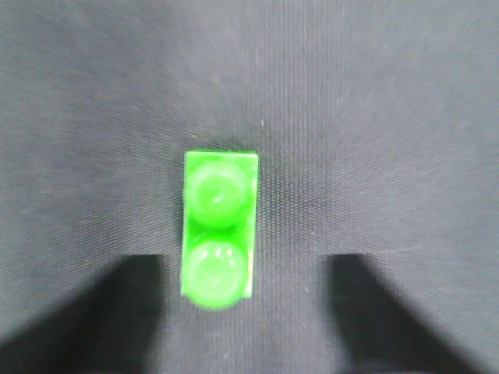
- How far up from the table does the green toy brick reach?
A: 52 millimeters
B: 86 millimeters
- A
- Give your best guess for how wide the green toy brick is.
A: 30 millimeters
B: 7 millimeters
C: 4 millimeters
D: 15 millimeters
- A
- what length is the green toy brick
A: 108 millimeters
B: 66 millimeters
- B
